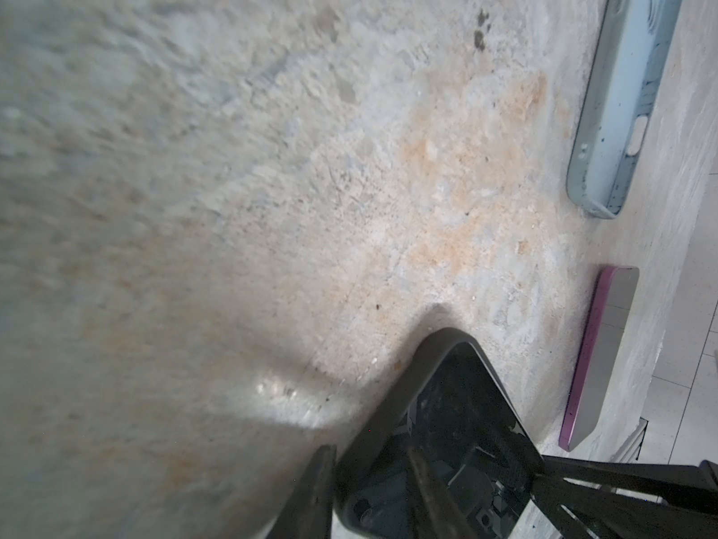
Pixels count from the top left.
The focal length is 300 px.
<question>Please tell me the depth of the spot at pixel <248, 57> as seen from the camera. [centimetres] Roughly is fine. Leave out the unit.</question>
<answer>7</answer>
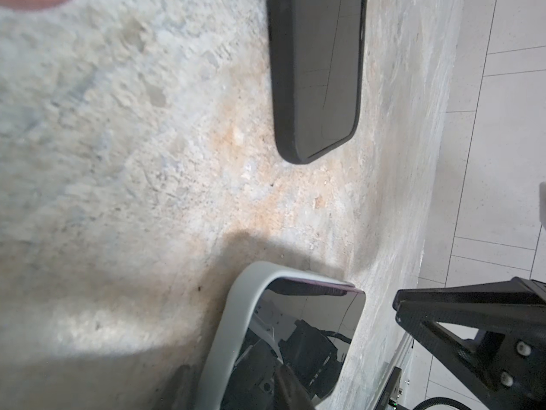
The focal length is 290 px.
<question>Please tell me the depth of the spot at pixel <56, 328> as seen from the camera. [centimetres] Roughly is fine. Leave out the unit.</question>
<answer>6</answer>
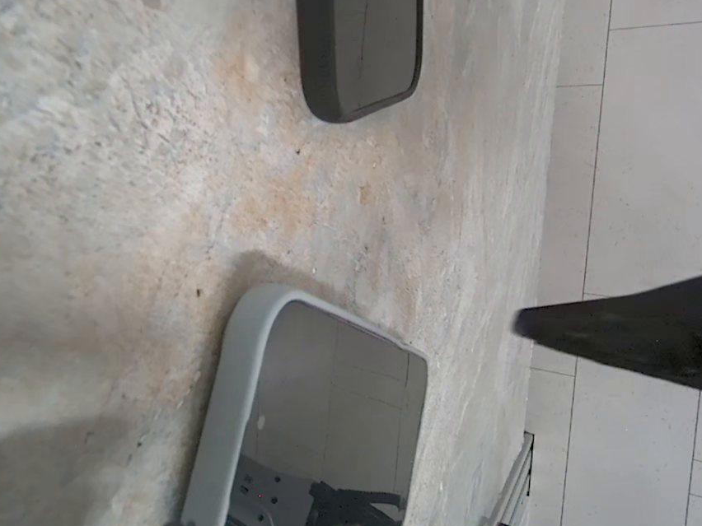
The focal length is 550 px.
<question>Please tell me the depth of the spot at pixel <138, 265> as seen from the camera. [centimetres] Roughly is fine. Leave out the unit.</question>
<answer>10</answer>
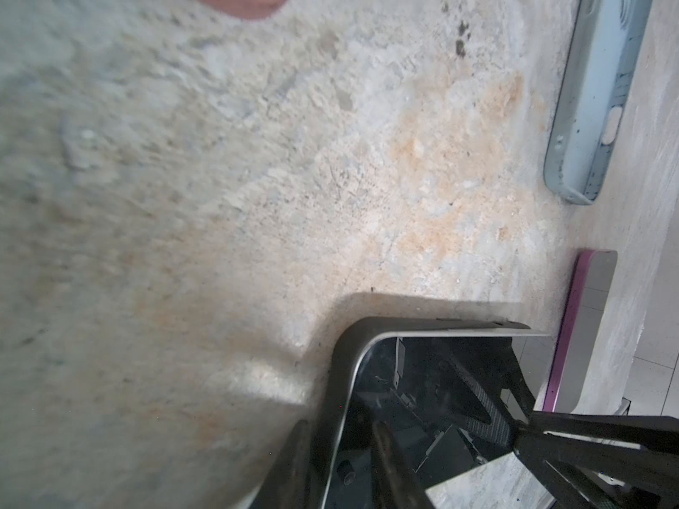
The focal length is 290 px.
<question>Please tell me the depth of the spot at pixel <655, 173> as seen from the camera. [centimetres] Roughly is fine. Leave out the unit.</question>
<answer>33</answer>
